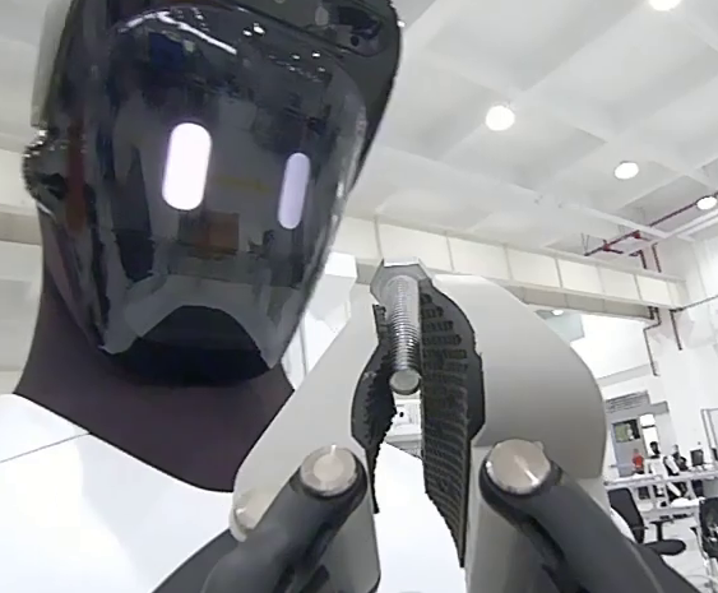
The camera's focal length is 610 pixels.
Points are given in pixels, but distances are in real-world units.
The Euclidean distance from point (360,142) to point (659,121) measures 5637 millimeters.
Measured in 3D, the distance from point (64,274) to point (536,121) is 5166 millimeters.
Seen from the camera, point (64,274) lies at a depth of 310 millimeters.
The camera depth at point (536,121) is 5026 millimeters.
The photo places point (204,403) at a depth of 310 millimeters.
The distance from point (204,403) to point (186,73) is 151 millimeters.
For point (360,142) versus point (659,121), the deeper object is point (659,121).
Point (186,73) and point (645,387) differ in depth, and the closer of them is point (186,73).
